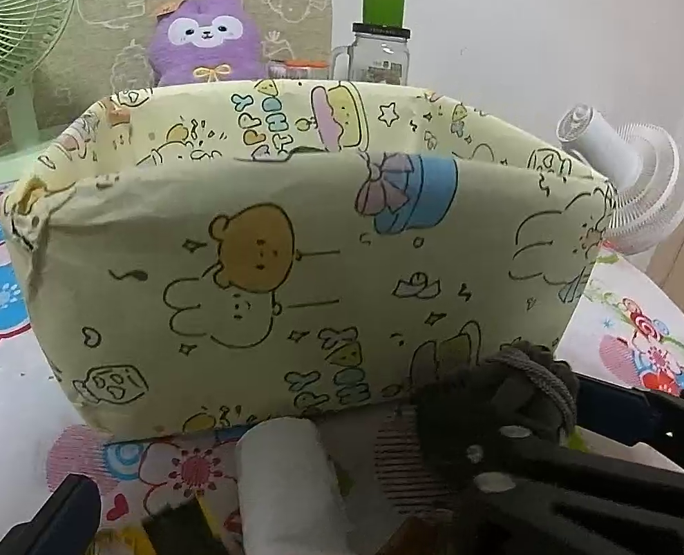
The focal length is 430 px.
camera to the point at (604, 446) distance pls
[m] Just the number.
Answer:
0.155
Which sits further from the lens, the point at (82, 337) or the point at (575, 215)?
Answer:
point at (575, 215)
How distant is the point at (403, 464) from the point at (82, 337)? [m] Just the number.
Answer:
0.114
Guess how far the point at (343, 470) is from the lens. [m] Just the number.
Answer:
0.137
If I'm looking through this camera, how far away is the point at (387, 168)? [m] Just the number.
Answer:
0.100
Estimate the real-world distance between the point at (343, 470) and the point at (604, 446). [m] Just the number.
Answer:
0.122
